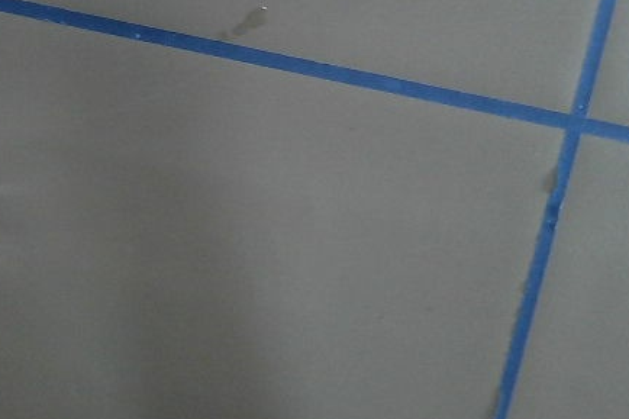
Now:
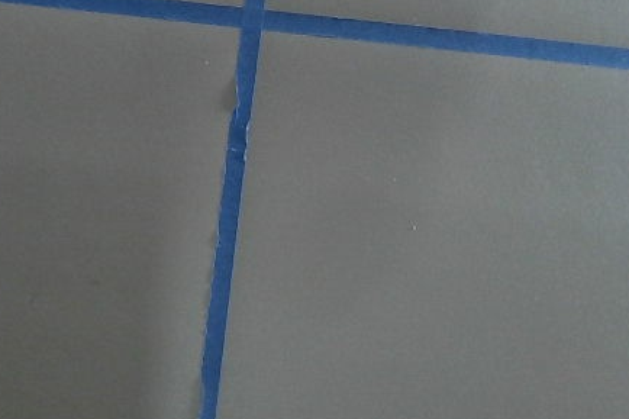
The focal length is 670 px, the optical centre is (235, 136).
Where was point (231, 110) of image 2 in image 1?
[549, 192]
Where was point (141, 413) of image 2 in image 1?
[451, 409]
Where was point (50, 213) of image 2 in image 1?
[400, 255]
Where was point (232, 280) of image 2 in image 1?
[533, 318]
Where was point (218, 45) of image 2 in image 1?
[545, 141]
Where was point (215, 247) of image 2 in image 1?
[523, 292]
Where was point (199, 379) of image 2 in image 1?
[498, 388]
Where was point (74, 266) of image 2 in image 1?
[414, 295]
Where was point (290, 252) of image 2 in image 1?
[580, 302]
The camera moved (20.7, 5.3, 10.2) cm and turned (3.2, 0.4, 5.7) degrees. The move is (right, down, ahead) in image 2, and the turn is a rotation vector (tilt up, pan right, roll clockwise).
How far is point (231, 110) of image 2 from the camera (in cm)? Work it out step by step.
Match in image 1: (549, 192)
Lens distortion: small
Corrected for the turn = (549, 192) rotated by (-3.2, -0.4, -5.7) degrees = (551, 198)
Parallax in x = 551 - 231 = 320 px
Pixels from centre = 551 - 235 = 316 px
Depth = (focal length · move right - pixels from centre · move ahead) / parallax = (670 · 20.7 - 316 · 10.2) / 320 = (13869 - 3223.2) / 320 = 10645.8 / 320 = 33.3 cm
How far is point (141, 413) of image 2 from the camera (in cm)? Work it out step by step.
Match in image 1: (451, 409)
Lens distortion: small
Corrected for the turn = (451, 409) rotated by (-3.2, -0.4, -5.7) degrees = (479, 430)
Parallax in x = 479 - 141 = 338 px
Pixels from centre = 479 - 235 = 244 px
Depth = (focal length · move right - pixels from centre · move ahead) / parallax = (670 · 20.7 - 244 · 10.2) / 338 = (13869 - 2488.8) / 338 = 11380.2 / 338 = 33.7 cm
